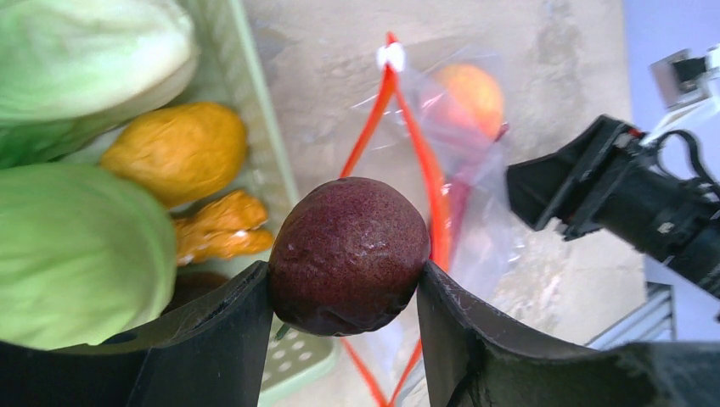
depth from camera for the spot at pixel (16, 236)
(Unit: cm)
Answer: ~13.6 cm
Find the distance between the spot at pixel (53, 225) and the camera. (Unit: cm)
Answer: ~14.4 cm
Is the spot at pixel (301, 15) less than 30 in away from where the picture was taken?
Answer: yes
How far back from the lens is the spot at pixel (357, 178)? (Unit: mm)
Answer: ~137 mm
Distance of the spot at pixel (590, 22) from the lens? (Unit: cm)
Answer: ~46.8 cm
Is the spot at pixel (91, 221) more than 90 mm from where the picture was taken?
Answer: yes
